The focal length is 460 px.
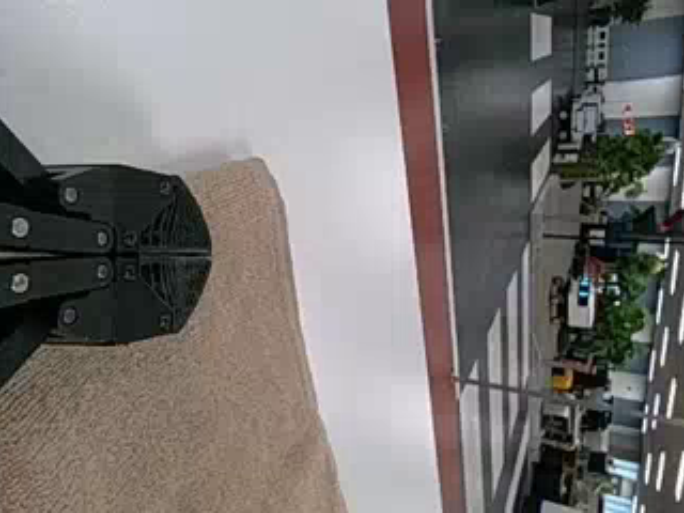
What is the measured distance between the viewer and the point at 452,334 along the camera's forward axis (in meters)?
3.616

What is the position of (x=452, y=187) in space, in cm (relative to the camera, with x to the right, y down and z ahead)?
(81.4, -51.1, 336.4)

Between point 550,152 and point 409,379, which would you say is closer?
point 409,379

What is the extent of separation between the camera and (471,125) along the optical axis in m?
3.675

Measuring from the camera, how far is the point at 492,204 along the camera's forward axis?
4.421 metres

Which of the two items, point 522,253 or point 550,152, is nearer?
point 522,253

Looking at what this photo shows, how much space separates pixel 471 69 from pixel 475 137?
1.787ft

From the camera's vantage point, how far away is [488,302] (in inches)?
178.72

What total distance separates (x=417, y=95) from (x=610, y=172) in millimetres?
6673

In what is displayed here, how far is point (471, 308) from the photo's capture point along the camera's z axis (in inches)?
158.26

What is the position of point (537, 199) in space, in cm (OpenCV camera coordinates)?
(288.3, -83.4, 664.9)

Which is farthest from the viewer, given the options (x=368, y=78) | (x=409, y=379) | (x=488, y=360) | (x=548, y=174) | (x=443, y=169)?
(x=548, y=174)

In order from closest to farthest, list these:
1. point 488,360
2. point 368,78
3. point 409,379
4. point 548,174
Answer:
point 368,78 → point 409,379 → point 488,360 → point 548,174

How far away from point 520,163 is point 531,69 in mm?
1284

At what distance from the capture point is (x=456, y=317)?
144.88 inches

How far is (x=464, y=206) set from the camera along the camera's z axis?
3.667 meters

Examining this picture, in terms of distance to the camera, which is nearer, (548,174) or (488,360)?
(488,360)

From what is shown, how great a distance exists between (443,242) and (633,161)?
6645 mm

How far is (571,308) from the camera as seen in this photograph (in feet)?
25.840

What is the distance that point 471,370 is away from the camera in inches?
162.84

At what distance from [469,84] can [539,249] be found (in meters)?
3.931

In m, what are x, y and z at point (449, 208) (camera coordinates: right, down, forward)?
(0.798, -0.354, 3.369)

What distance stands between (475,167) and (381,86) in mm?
3695
